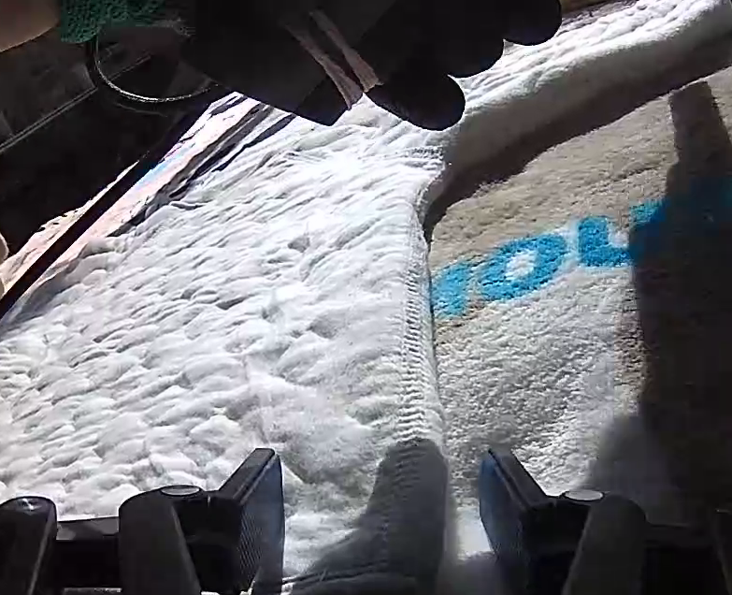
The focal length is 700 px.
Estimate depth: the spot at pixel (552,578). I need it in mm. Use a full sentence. From the viewpoint of this photo, the spot at pixel (552,578) is 93 mm away.
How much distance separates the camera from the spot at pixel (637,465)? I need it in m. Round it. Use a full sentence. From the lens, the spot at pixel (637,465) is about 0.12 m away.
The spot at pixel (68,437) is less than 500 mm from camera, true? yes
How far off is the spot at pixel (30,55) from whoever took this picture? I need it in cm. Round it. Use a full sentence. Relative to the camera, the spot at pixel (30,55) sits at a depth of 212 cm.
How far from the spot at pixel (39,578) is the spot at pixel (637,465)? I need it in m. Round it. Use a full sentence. The direct distance between the spot at pixel (637,465) and the spot at pixel (39,578) works out to 0.10 m.
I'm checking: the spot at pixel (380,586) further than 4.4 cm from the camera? yes
